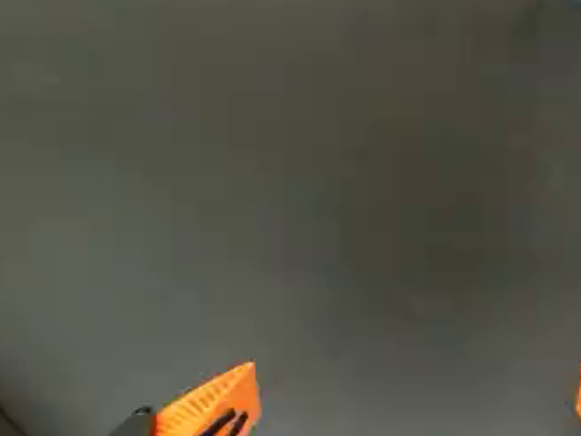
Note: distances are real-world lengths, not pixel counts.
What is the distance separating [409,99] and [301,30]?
0.084 m

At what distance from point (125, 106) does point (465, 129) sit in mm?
260

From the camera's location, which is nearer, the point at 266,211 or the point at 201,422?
the point at 201,422

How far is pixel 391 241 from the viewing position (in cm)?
37.0

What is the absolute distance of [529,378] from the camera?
1.346ft

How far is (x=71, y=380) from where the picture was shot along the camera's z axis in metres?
0.641

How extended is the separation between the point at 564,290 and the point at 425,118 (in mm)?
210

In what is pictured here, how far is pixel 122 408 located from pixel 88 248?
0.985ft

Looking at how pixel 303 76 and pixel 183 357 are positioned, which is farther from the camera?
pixel 183 357

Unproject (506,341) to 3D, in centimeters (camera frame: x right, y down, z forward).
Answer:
(22.3, 12.9, 39.1)

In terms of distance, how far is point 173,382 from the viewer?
58.4 centimetres

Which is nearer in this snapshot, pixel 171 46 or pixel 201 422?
pixel 201 422

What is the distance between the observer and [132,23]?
1.129 feet

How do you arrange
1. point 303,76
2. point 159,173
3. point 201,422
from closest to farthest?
point 201,422, point 303,76, point 159,173

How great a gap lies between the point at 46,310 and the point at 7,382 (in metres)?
0.213

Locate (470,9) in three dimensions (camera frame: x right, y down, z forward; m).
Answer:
(0.114, -0.134, 0.265)

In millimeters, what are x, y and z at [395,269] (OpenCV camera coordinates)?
(97, 48, 385)

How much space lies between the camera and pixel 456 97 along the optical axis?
292mm

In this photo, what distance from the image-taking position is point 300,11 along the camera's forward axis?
302 millimetres

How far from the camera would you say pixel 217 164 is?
0.382 meters

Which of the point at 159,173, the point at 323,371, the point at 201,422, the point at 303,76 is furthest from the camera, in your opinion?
the point at 323,371

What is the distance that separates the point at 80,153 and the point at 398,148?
0.874 feet

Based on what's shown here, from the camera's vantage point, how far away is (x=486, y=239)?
33.8 centimetres
